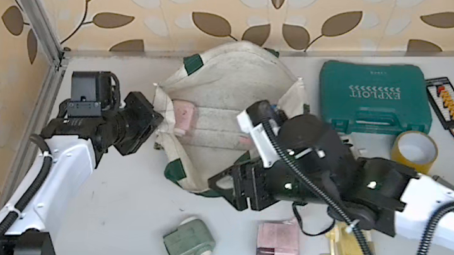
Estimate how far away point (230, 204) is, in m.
0.655
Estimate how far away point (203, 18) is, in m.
1.161
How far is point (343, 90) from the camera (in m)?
1.083
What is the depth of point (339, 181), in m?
0.562
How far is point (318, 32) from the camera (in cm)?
120.5
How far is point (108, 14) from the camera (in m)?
1.164
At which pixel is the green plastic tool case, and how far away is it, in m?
(360, 98), 1.067 m
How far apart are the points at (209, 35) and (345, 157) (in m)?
0.724
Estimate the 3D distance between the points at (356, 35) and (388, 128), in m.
0.288
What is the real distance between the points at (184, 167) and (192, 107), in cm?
17.2
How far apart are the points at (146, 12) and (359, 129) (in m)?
0.588
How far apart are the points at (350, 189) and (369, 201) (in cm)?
3.8
